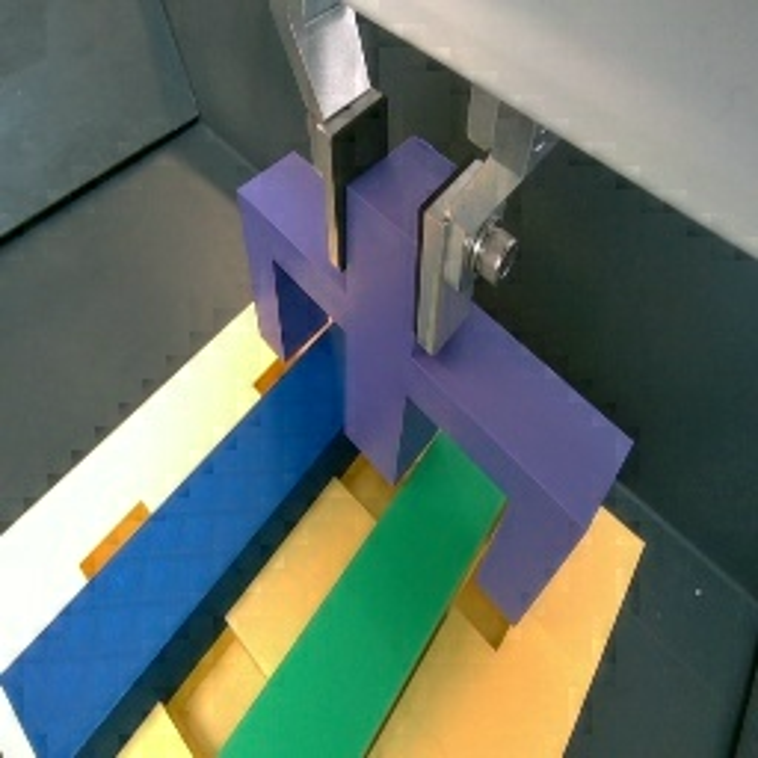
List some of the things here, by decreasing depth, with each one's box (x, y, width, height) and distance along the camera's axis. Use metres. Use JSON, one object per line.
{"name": "yellow block", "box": [0, 305, 275, 364], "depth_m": 0.246}
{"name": "yellow block", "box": [80, 503, 71, 77], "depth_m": 0.223}
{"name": "yellow block", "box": [166, 631, 100, 127], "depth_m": 0.208}
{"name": "yellow block", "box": [228, 480, 145, 195], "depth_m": 0.203}
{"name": "yellow block", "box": [370, 509, 273, 249], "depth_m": 0.190}
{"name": "blue block", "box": [0, 329, 343, 429], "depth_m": 0.165}
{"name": "green block", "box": [222, 435, 281, 323], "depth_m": 0.163}

